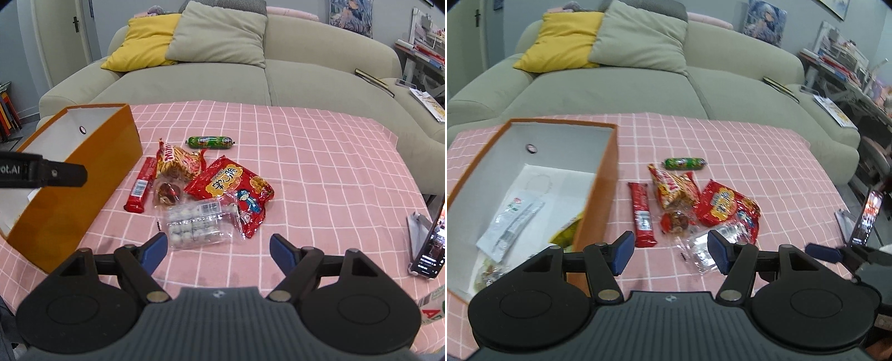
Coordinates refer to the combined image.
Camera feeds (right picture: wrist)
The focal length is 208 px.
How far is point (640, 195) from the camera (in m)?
0.334
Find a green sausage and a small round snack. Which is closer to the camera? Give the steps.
Green sausage: at (685, 163), depth ≈ 40.4 cm
Small round snack: at (676, 222), depth ≈ 30.1 cm
Compare the depths: 30.1 < 40.4
Closer: small round snack
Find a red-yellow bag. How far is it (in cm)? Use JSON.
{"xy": [673, 187], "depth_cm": 31.6}
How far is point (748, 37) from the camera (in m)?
1.008
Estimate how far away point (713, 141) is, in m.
0.503
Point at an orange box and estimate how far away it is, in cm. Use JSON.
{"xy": [602, 178], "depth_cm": 24.0}
